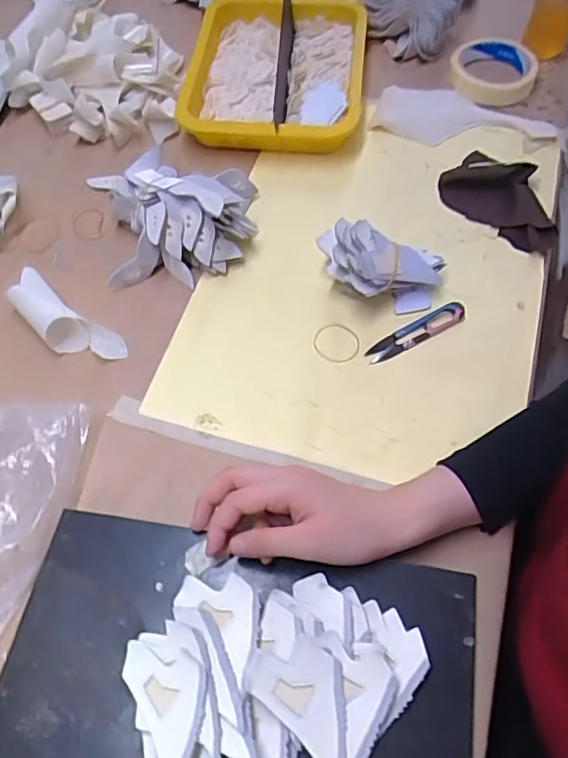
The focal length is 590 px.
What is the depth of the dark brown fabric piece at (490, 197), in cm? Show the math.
Edges: (440, 175), (554, 244)
Physical size: about 13.7 cm
Apparent size = sqrt((554 - 440)^2 + (244 - 175)^2) = 133 px
Distance from the camera = focal length * physical size / apparent size = 590 * 13.7 / 133 = 60.8 cm
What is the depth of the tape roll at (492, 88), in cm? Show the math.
Edges: (450, 70), (538, 70)
Physical size: about 10.6 cm
Apparent size = 538 - 450 = 88 px
Distance from the camera = focal length * physical size / apparent size = 590 * 10.6 / 88 = 71.1 cm
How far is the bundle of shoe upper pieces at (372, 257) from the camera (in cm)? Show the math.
Edges: (329, 229), (438, 286)
Physical size: about 11.3 cm
Apparent size = sqrt((438 - 329)^2 + (286 - 229)^2) = 123 px
Distance from the camera = focal length * physical size / apparent size = 590 * 11.3 / 123 = 54.2 cm
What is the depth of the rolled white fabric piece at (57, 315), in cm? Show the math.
Edges: (20, 274), (127, 357)
Physical size: about 12.5 cm
Apparent size = sqrt((127 - 20)^2 + (357 - 274)^2) = 135 px
Distance from the camera = focal length * physical size / apparent size = 590 * 12.5 / 135 = 54.6 cm
